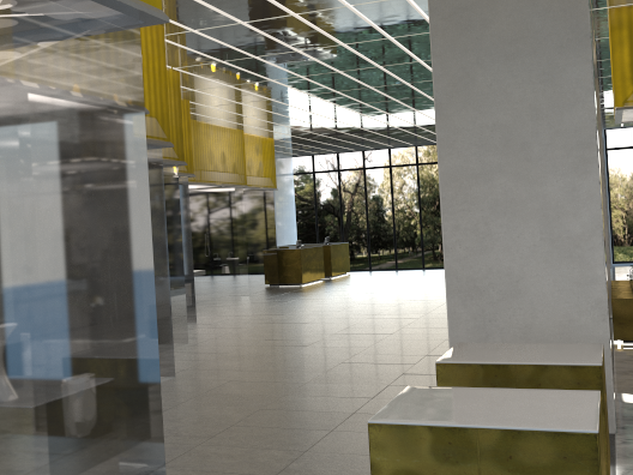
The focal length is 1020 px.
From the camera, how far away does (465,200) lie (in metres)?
12.9

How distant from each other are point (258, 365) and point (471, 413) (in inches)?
456

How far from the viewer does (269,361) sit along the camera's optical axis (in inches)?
754

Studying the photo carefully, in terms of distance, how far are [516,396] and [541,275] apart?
4.94 metres

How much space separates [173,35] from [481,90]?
707 centimetres

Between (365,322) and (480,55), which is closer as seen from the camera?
(480,55)

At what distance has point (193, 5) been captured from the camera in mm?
15941

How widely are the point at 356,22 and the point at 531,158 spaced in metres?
6.93

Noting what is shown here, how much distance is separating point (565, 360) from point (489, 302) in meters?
3.02

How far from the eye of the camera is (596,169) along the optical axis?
1259cm

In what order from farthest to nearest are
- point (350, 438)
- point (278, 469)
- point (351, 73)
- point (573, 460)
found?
point (351, 73) → point (350, 438) → point (278, 469) → point (573, 460)

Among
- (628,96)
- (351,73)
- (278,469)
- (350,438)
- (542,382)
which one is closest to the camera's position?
(542,382)

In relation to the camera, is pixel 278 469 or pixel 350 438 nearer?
pixel 278 469

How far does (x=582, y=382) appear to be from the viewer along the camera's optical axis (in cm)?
966

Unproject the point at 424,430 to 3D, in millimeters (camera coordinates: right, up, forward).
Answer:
(628, -1205, 6946)

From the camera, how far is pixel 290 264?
42754 mm

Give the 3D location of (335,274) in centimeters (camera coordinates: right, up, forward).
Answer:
(68, -162, 4812)

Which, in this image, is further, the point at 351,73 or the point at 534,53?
the point at 351,73

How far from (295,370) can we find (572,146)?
22.8ft

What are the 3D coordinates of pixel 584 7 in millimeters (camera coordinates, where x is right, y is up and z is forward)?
(2767, 2506, 12575)

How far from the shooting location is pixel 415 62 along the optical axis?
2455 cm

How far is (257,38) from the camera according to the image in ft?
63.7

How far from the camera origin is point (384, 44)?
851 inches
